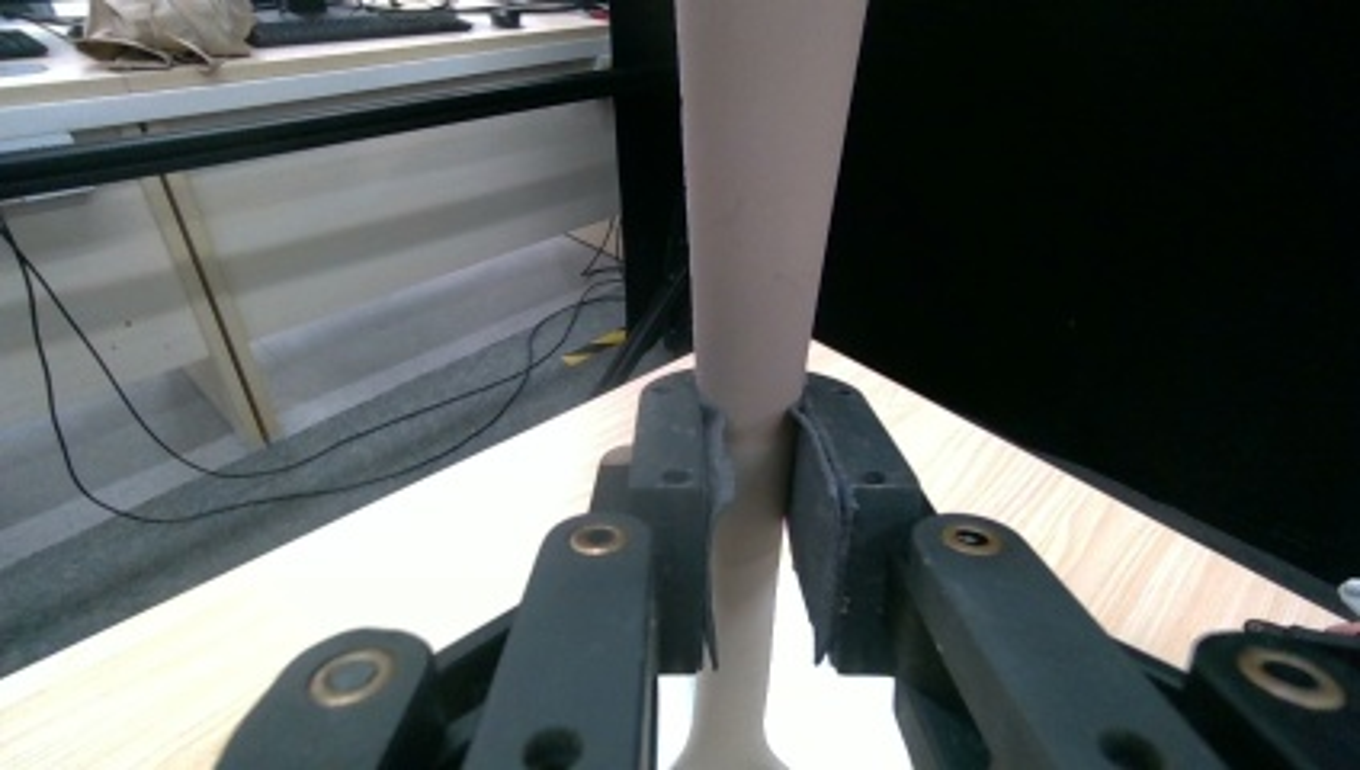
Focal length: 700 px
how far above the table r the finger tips 0.288 m
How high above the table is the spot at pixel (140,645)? 0.000 m
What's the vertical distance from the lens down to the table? 0.362 m
